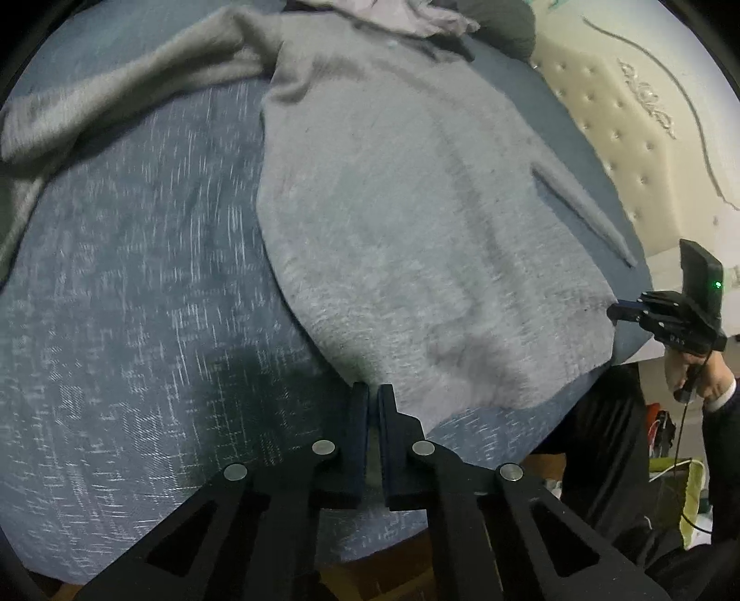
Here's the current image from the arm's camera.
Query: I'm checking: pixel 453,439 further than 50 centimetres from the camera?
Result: No
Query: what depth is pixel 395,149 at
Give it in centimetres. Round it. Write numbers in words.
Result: Twenty-three centimetres
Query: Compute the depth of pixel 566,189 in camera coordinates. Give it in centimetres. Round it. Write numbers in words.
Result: Forty-two centimetres
